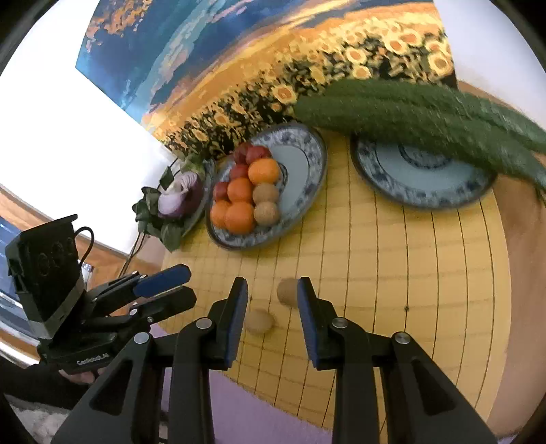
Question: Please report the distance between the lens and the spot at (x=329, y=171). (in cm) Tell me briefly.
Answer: Around 20.6 centimetres.

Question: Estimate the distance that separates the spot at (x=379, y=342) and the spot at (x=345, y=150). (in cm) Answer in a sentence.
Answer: My estimate is 19.0 centimetres.

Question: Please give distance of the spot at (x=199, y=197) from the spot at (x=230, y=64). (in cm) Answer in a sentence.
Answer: They're about 20.8 centimetres apart.

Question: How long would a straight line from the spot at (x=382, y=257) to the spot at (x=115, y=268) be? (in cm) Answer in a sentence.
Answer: It's about 71.0 centimetres.

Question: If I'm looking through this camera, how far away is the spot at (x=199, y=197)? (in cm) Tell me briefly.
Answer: 32.1 centimetres.

